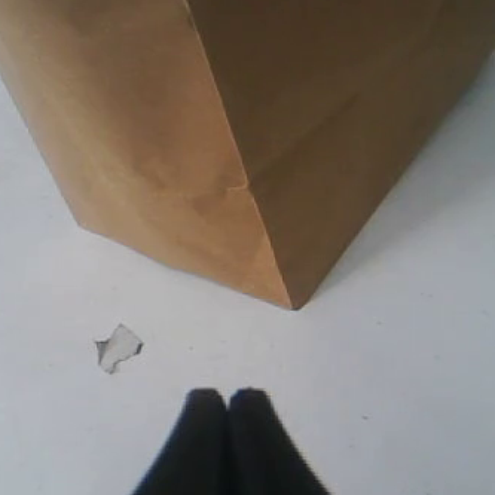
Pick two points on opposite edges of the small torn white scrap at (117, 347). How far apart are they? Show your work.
Actual span: about 2.0 cm
Edge pixels: (99, 362), (135, 333)
Span in pixels = sqrt((135 - 99)^2 + (362 - 333)^2) = 46 px
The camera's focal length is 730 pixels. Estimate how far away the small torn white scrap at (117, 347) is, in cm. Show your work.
Depth = focal length * actual span / span in pixels = 730 * 2.0 / 46 = 31.7 cm
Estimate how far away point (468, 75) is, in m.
0.38
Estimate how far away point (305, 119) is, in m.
0.28
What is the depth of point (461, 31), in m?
0.35
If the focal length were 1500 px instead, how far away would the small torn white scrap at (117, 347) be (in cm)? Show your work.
Depth = focal length * actual span / span in pixels = 1500 * 2.0 / 46 = 65.2 cm
